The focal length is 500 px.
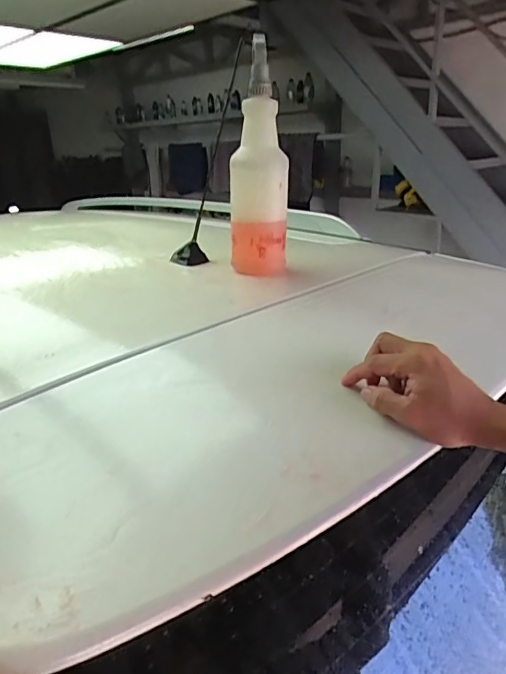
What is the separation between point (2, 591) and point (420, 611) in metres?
0.328

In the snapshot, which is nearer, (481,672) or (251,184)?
(481,672)

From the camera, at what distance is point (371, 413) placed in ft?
1.440

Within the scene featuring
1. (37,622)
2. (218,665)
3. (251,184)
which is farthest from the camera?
(251,184)

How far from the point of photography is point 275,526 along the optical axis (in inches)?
12.96

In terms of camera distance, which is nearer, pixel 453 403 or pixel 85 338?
pixel 453 403

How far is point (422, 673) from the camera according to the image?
39.4 centimetres

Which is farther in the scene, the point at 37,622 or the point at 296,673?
the point at 296,673

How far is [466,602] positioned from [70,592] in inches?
13.74

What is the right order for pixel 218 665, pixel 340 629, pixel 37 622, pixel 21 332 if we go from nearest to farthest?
pixel 37 622
pixel 218 665
pixel 340 629
pixel 21 332

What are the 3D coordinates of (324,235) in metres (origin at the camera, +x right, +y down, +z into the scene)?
(0.172, -0.245, 1.198)

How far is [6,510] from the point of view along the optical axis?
0.342 metres

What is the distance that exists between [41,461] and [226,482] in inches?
5.64

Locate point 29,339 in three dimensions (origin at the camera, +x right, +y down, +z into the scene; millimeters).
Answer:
(-599, 6, 1335)

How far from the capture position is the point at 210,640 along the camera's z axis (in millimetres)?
353

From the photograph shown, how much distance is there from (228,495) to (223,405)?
0.093m

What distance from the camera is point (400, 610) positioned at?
1.364 feet

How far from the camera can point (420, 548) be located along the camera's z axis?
1.503 feet

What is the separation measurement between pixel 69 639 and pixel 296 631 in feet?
0.599

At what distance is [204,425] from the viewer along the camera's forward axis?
40.3 centimetres

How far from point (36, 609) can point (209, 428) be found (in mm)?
169

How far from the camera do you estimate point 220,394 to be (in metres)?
0.439

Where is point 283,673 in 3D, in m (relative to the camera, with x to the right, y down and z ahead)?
(0.022, 0.243, 0.359)
